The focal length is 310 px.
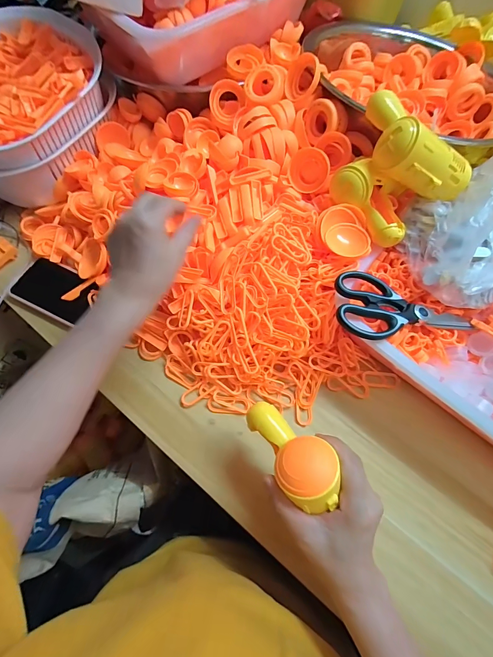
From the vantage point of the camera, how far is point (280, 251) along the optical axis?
0.400 metres

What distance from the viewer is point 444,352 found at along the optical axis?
1.256 ft

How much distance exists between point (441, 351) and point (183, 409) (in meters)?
0.334

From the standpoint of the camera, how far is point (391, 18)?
69.4cm

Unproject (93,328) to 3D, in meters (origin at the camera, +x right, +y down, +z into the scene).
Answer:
(-0.146, 0.000, 0.296)

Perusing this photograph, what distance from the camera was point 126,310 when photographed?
30.6 cm

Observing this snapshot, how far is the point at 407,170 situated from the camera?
360mm

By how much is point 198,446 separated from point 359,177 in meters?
0.392

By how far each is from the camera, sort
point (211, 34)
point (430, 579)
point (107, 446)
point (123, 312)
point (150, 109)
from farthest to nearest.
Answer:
point (107, 446) > point (150, 109) > point (211, 34) > point (430, 579) > point (123, 312)

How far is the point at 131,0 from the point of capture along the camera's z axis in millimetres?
415

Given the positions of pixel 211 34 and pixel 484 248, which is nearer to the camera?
pixel 484 248

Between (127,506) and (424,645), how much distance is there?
37.6cm

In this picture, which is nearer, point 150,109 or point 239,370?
point 239,370

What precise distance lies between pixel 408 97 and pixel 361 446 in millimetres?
600

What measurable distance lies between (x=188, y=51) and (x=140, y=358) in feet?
1.536

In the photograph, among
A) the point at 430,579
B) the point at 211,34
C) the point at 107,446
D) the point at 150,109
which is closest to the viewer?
the point at 430,579

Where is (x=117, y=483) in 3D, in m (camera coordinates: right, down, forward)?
(-0.193, 0.232, 0.466)

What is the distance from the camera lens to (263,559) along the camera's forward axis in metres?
0.405

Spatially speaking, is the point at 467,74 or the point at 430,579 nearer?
the point at 430,579

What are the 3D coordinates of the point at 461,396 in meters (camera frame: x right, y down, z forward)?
(0.240, 0.076, 0.349)

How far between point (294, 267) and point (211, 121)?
0.300m

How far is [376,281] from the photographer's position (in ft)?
1.249

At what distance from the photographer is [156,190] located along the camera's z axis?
0.442 m
